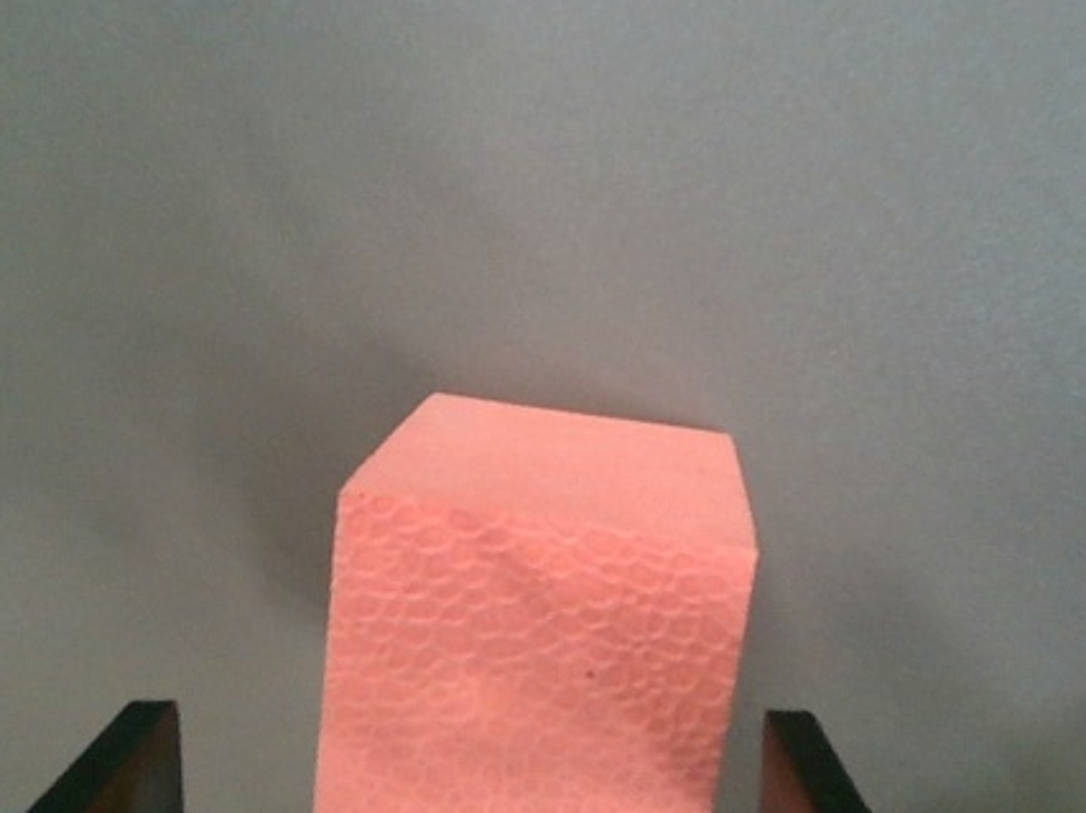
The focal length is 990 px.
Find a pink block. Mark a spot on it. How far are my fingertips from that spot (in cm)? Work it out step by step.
Where the fingertips would meet: pixel (473, 759), depth ≈ 16.4 cm
Pink block: pixel (541, 584), depth ≈ 13.2 cm
Ahead = object depth - fingertip depth = 13.2 - 16.4 = -3.2 cm
Right of the fingertips ≈ 1.1 cm
Down from the fingertips ≈ -3.6 cm
Total distance = sqrt(ahead^2 + right^2 + down^2) = sqrt((-3.2)^2 + 1.1^2 + (-3.6)^2) = 4.9 cm
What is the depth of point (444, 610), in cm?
13.5
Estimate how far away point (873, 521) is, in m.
0.191
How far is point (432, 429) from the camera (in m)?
0.169
